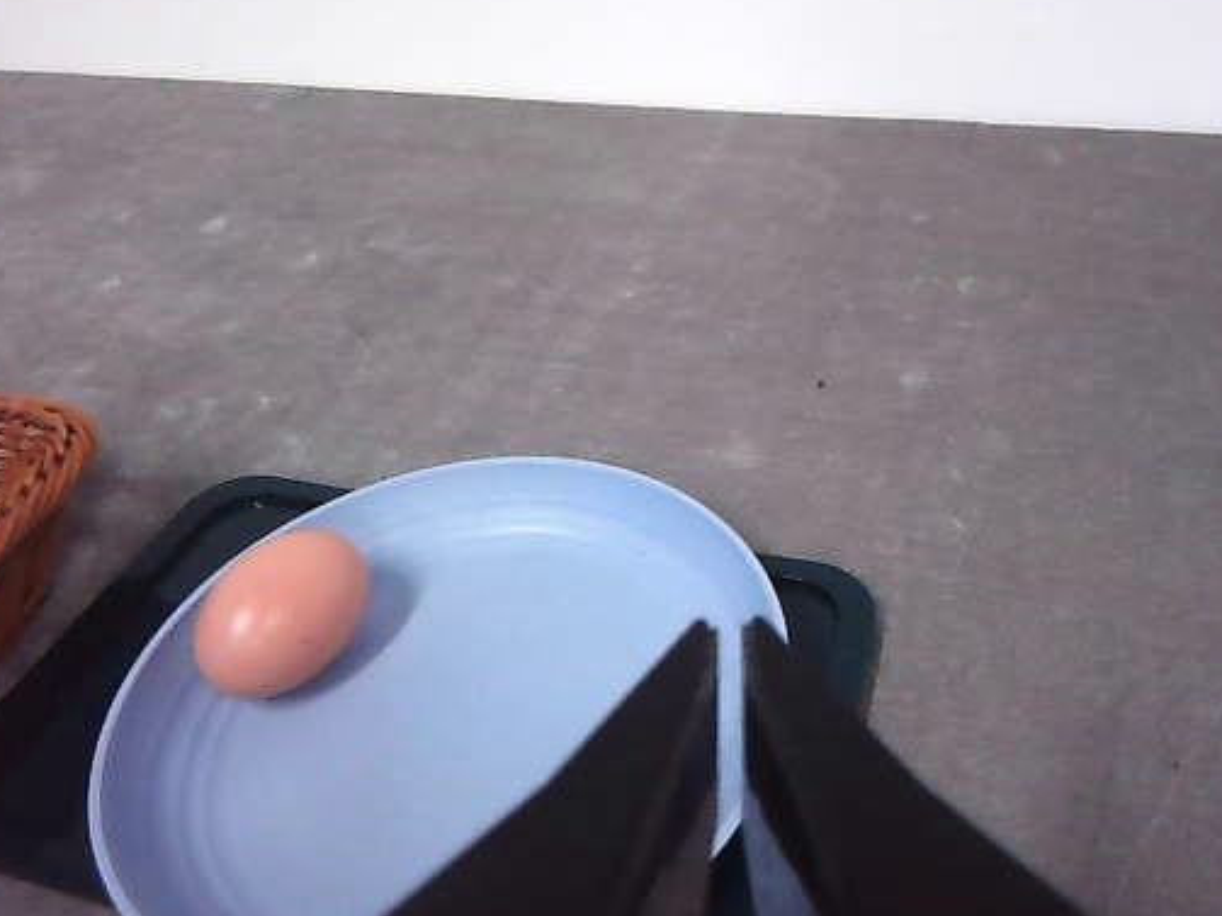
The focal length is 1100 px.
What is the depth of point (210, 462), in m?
0.46
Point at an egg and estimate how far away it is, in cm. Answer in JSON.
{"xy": [280, 615], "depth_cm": 33.6}
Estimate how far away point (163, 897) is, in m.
0.28
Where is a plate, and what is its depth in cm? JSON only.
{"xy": [275, 822], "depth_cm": 31.7}
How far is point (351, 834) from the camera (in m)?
0.31
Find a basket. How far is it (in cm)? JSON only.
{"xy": [6, 453], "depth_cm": 39.7}
